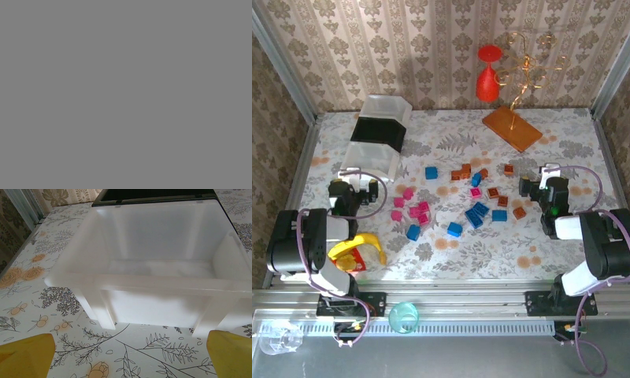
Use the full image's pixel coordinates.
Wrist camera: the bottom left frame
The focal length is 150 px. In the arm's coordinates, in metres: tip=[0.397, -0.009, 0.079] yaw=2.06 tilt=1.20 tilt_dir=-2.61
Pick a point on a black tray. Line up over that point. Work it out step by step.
Black tray: at (157, 201)
Spot straight below the gripper: (137, 367)
Error right in the picture ≈ 0.037 m
Error up in the picture ≈ 0.148 m
Picture right, in the arm's axes = (cos(yaw), sin(yaw)) = (cos(2.06), sin(2.06)) = (-0.470, 0.883)
Picture up, in the arm's axes = (-sin(yaw), cos(yaw)) = (-0.883, -0.470)
Move = error right * picture right + error up * picture up = 0.037 * (-0.470, 0.883) + 0.148 * (-0.883, -0.470) = (-0.148, -0.037) m
Goal = tip + move = (0.397, -0.009) + (-0.148, -0.037) = (0.249, -0.046) m
Length of the move = sqrt((-0.148)^2 + (-0.037)^2) = 0.153 m
Lined up before moving (within 0.02 m)? 0.153 >= 0.02, so no
